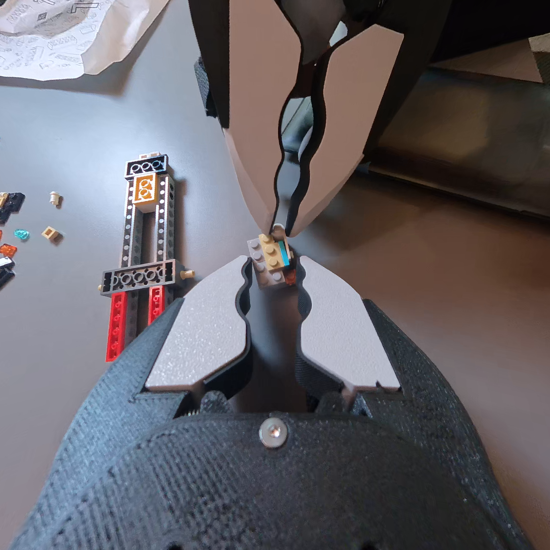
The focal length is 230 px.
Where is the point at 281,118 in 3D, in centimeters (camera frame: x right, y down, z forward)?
(0.3, -6.7, 9.8)

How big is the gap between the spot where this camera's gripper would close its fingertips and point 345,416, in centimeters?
10.1

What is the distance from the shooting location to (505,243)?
14.1 cm

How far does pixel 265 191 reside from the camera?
11.2cm

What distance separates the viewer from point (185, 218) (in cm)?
17.2

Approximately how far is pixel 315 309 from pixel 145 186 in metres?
0.16

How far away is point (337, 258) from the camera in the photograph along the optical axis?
0.15m

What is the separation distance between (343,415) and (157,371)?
0.05 meters

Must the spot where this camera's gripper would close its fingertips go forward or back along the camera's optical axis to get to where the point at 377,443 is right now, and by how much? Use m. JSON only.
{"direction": "back", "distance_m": 0.096}

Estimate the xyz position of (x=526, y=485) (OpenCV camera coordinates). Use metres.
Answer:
(0.115, 0.096, 0.106)

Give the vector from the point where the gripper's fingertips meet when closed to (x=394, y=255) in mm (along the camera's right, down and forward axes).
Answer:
(76, -4, 3)

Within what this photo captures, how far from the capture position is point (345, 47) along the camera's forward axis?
8.7cm

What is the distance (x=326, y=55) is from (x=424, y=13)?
3.7 cm

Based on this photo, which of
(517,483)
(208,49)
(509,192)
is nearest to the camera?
(208,49)

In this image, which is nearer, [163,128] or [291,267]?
[291,267]

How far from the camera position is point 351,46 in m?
0.09

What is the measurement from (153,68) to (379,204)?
0.26m

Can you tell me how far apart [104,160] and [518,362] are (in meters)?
0.32

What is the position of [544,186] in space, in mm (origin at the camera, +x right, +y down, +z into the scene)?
(161, -53, 138)

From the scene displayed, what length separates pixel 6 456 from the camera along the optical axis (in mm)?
132

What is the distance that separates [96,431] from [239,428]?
3.3 cm

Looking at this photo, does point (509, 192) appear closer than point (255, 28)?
No

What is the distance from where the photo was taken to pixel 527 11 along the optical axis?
0.18 metres

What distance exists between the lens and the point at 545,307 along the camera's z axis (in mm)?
128

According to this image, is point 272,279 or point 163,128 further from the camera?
point 163,128

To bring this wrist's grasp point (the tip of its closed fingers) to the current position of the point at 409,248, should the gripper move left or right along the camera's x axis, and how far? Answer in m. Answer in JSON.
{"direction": "right", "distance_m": 0.086}

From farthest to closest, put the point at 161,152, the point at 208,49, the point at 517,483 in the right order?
the point at 161,152
the point at 517,483
the point at 208,49
